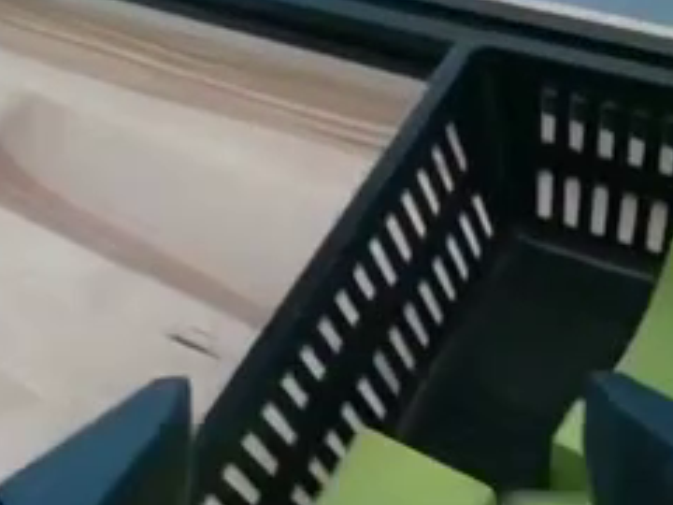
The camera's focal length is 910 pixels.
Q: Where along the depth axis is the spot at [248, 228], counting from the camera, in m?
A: Looks like 0.268 m.
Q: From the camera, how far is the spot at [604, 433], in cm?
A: 9.8 cm, roughly.
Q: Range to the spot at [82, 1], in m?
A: 0.356 m or so.
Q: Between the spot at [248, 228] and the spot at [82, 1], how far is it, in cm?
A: Close to 14.7 cm.
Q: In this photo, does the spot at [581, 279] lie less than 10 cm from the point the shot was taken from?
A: no
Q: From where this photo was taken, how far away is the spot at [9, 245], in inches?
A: Looks like 11.2 in.
